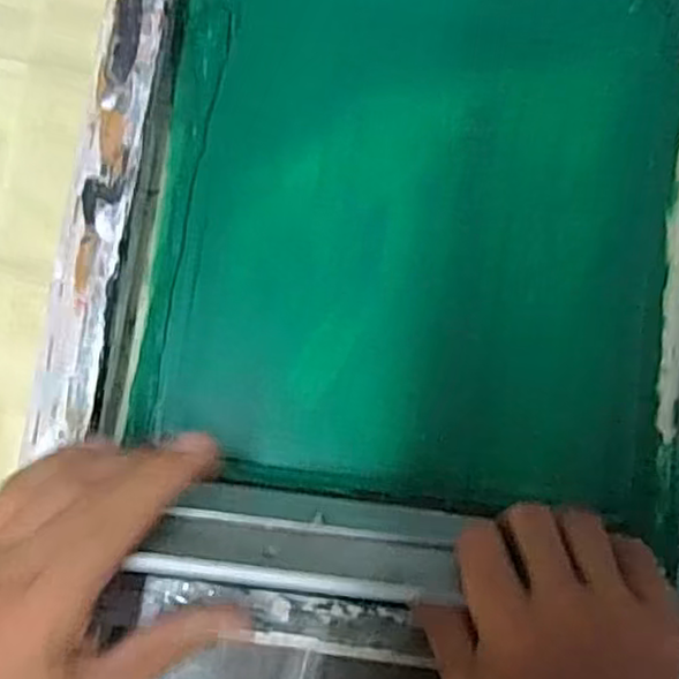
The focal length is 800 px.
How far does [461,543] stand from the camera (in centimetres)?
31.7

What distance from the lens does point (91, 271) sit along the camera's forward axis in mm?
377

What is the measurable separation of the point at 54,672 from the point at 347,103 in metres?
0.319

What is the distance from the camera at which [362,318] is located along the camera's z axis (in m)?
0.427

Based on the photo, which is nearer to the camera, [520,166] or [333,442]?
[333,442]

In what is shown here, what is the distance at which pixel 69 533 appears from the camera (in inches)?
11.24

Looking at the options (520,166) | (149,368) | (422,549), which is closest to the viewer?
(422,549)

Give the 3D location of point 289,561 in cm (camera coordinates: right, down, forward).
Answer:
(-2.0, 9.3, 32.2)

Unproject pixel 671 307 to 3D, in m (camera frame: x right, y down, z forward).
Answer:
(0.187, -0.016, 0.448)

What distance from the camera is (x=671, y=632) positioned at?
0.978 ft

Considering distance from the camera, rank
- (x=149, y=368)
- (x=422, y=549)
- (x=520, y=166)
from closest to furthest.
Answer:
1. (x=422, y=549)
2. (x=149, y=368)
3. (x=520, y=166)

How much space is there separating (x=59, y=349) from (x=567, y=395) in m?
0.258

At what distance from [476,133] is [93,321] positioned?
23.0 centimetres

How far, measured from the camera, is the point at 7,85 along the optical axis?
0.437m

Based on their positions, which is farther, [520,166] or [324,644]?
[520,166]

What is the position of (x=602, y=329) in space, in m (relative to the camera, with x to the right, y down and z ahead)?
(0.145, -0.003, 0.438)

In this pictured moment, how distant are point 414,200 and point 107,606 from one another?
25.8 cm

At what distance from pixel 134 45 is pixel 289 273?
132mm

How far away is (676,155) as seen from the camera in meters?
0.470

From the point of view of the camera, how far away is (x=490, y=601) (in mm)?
303

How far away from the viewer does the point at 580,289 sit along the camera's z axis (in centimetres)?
44.2

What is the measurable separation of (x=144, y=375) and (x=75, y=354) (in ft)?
0.148
